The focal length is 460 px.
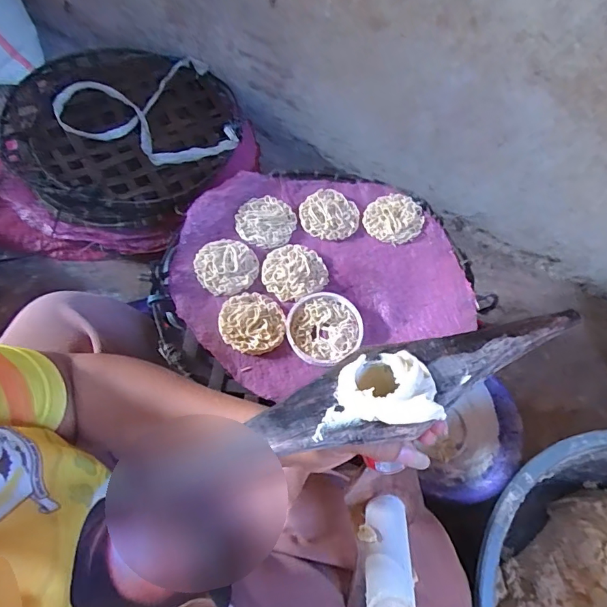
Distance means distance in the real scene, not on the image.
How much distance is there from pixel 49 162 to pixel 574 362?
3.151ft

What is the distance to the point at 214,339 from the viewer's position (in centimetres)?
52.4

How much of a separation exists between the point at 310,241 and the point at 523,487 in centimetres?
37.9

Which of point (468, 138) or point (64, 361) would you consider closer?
point (64, 361)

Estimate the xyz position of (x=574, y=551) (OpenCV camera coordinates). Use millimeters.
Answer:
(327, 299, 554)

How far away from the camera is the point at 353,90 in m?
0.79

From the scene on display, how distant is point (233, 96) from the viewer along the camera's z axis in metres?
0.91

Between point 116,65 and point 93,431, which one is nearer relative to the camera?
point 93,431

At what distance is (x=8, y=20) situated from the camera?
93.6 cm

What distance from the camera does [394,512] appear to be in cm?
35.5

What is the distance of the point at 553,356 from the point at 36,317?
2.530 feet

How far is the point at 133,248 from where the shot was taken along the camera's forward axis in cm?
79.7

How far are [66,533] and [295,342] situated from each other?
0.987 ft

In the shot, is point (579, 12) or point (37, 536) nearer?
point (37, 536)

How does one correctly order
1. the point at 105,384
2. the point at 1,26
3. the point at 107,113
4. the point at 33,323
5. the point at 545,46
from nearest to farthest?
1. the point at 105,384
2. the point at 33,323
3. the point at 545,46
4. the point at 107,113
5. the point at 1,26

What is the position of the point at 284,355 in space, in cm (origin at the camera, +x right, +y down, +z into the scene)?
(-2.1, 5.9, 52.7)

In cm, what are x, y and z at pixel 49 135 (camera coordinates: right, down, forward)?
(-44.4, -29.3, 81.9)

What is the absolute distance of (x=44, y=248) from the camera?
0.80m

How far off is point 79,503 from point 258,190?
1.457ft

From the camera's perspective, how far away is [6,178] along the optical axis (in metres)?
0.84

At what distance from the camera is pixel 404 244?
1.987ft

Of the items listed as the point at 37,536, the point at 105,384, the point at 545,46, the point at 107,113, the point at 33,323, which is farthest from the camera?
the point at 107,113

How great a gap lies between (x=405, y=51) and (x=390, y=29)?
0.04m
